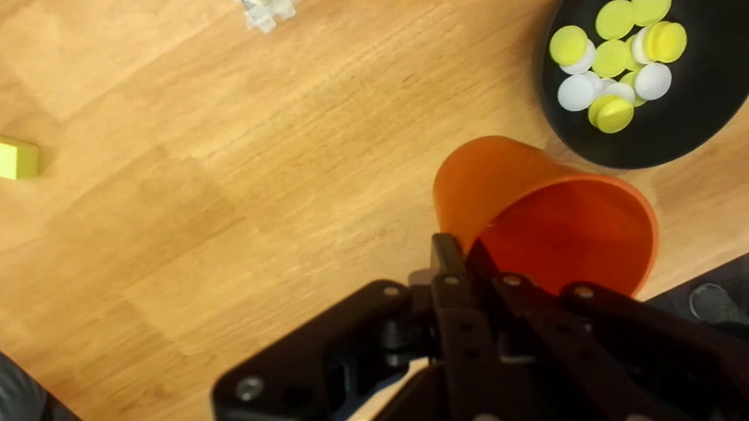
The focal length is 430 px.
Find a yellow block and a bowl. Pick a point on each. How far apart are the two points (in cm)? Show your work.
Yellow block: at (19, 152), depth ≈ 34.5 cm
Bowl: at (677, 120), depth ≈ 35.2 cm
Difference in the image plane ≈ 53.3 cm
Depth difference = 35.2 − 34.5 = 0.7 cm
Distance = √(difference in the image plane² + depth difference²) = √(53.3² + 0.7²) = 53.3 cm
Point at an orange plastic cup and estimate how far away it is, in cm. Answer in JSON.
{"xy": [563, 224], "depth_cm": 20.5}
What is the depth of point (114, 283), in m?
0.422
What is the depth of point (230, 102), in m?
0.365
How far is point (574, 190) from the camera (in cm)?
19.8
